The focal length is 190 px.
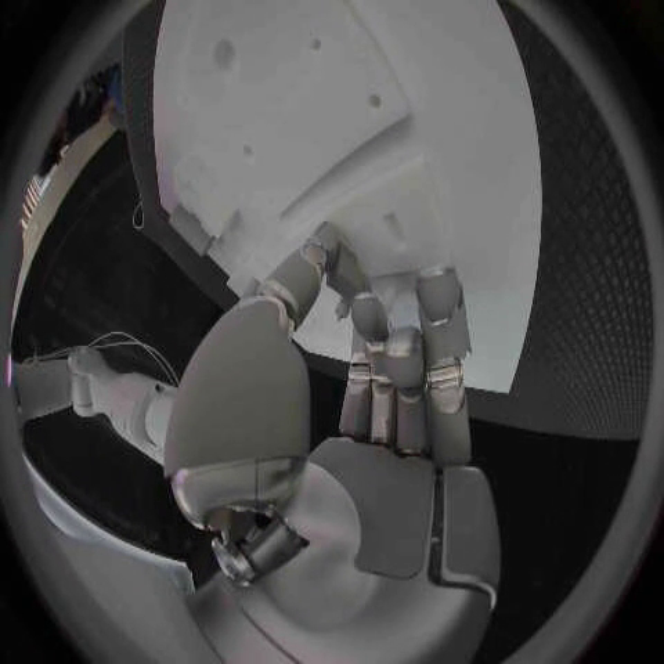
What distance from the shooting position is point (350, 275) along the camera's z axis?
11.7 cm

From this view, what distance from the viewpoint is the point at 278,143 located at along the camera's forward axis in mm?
80

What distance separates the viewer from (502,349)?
0.397 ft

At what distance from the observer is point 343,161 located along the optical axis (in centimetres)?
8.4

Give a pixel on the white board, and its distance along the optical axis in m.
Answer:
(469, 208), 0.070 m

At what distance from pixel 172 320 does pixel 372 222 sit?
838mm

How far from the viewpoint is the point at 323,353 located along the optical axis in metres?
0.382

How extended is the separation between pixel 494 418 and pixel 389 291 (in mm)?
286

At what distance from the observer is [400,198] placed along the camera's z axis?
7.9 cm

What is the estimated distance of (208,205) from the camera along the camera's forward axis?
139 millimetres

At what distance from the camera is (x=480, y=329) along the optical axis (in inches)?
4.82

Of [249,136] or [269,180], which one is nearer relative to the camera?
[249,136]

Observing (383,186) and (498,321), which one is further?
(498,321)

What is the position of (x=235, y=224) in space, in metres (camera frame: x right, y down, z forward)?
(-0.104, -0.090, 0.168)

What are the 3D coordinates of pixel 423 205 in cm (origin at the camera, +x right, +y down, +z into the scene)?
(4.2, -4.9, 7.6)

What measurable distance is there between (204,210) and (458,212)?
21.6cm

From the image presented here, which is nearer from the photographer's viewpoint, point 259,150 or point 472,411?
point 259,150

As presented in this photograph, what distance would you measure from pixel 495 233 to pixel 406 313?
0.303 feet
